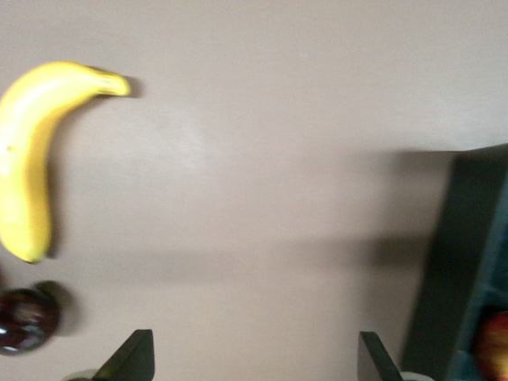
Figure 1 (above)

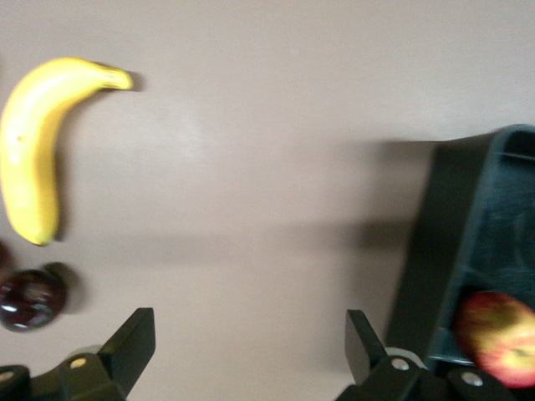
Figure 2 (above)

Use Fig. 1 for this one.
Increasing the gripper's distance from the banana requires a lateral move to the right.
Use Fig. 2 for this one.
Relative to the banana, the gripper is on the right.
